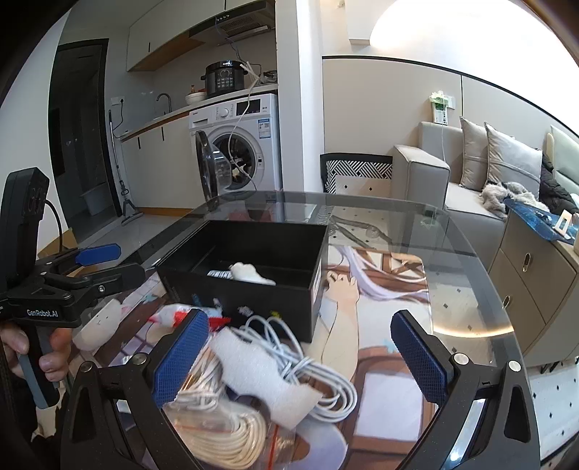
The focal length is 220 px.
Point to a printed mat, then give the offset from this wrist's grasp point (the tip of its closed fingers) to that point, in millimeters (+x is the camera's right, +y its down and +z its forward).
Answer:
(380, 289), offset (102, 14, 141)

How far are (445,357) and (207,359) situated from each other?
0.565 feet

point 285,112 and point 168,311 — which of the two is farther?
point 285,112

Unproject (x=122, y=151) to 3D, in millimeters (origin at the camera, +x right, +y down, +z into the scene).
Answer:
(-1826, -1017, 1550)

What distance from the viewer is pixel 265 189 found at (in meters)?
1.234

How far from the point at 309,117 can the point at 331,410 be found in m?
1.314

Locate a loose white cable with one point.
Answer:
[318, 365]

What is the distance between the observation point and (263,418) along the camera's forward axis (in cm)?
13.3

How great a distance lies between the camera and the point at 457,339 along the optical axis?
18.8 centimetres

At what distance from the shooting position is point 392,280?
0.282 meters

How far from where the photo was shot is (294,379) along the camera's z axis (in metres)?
0.154

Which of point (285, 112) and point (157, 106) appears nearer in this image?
point (285, 112)

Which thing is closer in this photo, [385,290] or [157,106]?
[385,290]

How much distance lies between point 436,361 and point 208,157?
41.88 inches

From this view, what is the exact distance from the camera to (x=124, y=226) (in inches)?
67.04

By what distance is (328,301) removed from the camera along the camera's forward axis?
0.259 m

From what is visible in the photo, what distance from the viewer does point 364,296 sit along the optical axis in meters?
0.263

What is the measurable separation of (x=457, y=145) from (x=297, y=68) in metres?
1.097

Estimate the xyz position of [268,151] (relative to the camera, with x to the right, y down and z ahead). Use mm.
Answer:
(-175, -539, 1120)
